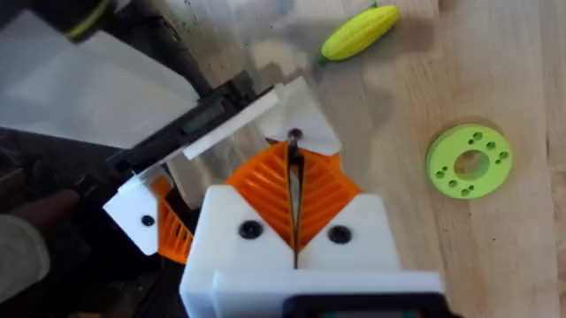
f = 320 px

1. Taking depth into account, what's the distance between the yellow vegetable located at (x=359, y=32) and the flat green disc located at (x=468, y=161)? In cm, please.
20.0 cm.
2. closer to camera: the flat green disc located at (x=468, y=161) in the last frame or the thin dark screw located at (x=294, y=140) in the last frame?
The thin dark screw.
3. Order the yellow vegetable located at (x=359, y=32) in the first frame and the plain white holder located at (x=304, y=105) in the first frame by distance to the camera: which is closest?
The plain white holder.
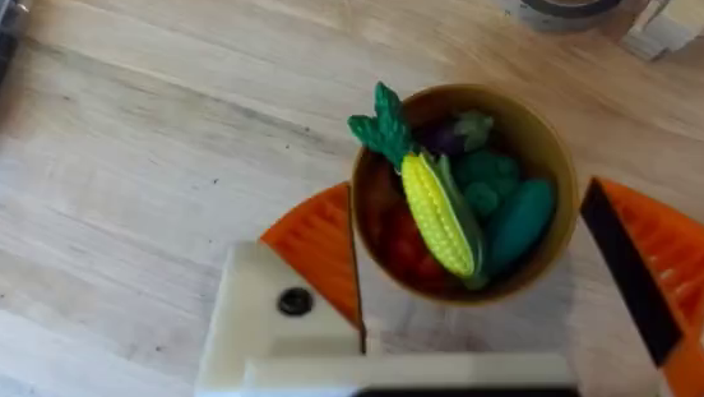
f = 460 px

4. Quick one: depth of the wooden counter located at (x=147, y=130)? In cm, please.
42.5 cm.
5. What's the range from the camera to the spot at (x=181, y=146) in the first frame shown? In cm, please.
20.7 cm.
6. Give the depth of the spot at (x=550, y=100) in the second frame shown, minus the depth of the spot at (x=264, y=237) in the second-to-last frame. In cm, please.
27.5 cm.
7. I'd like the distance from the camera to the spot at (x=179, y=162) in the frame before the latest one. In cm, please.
42.4 cm.
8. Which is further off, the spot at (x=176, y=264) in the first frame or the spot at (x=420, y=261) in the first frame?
The spot at (x=420, y=261) in the first frame.
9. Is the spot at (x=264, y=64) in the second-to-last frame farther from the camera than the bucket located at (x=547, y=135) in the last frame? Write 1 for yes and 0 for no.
1
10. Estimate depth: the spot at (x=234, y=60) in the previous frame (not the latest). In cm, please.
37.1 cm.
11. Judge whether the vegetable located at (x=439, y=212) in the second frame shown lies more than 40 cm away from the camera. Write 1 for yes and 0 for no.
0
